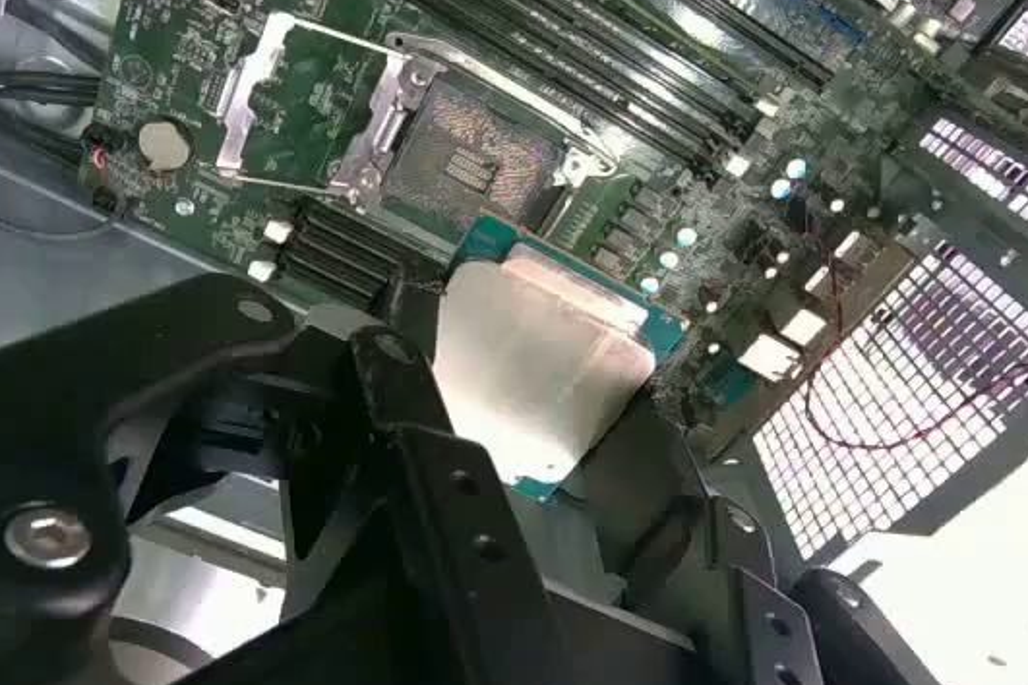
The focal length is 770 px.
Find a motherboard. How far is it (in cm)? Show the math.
Location: (680, 111)
Edge pixels: (90, 185), (885, 185)
Size in the image = 885 - 90 = 795 px
True size ≈ 33.1 cm
Depth = focal length * true size / size in the image = 770 * 33.1 / 795 = 32.1 cm
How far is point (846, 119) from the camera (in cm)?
30.0
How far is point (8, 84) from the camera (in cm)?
30.5
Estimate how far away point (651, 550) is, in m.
0.125
